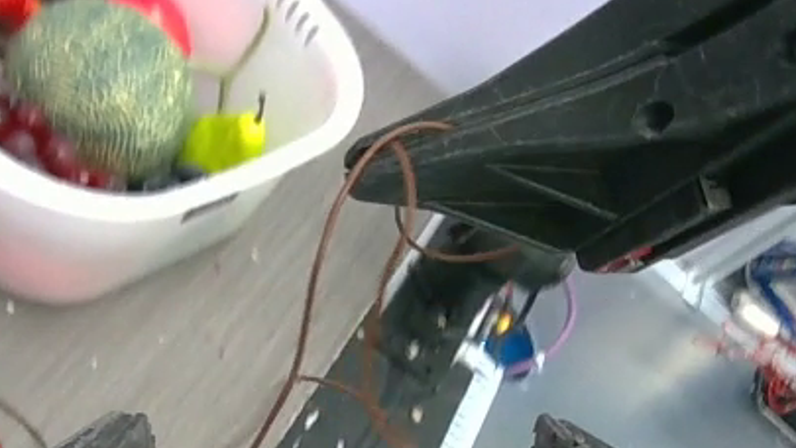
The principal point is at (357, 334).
Q1. Assuming the axes x forward, y left, z up, what is the location of the netted melon in inches relative to the camera?
A1. (18.1, 5.8, 6.0)

